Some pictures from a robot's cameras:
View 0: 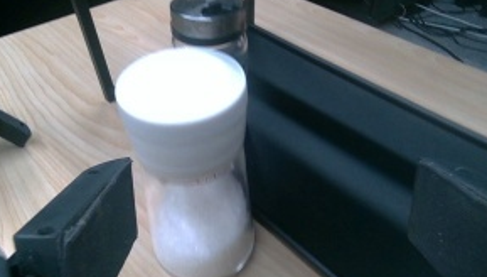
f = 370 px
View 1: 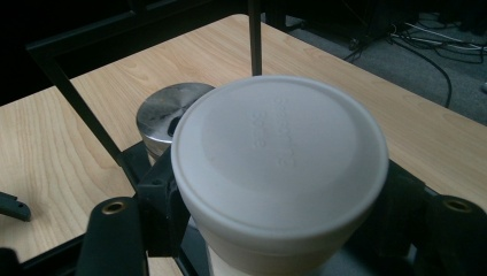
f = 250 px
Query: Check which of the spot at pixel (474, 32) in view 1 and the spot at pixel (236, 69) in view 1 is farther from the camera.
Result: Looks like the spot at pixel (474, 32) in view 1.
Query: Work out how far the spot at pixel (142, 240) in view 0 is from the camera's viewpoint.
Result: It's roughly 23.5 centimetres from the lens.
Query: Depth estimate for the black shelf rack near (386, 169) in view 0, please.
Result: 26.9 centimetres, roughly.
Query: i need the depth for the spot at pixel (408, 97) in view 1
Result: Looks like 29.3 centimetres.
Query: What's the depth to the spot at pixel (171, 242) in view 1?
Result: About 7.0 centimetres.
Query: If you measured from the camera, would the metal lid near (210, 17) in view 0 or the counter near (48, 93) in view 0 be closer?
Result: Pretty sure it's the metal lid.
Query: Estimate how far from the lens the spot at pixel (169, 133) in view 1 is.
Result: 12.4 centimetres or so.
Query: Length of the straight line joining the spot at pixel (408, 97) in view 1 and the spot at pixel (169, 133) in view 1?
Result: Close to 29.2 centimetres.
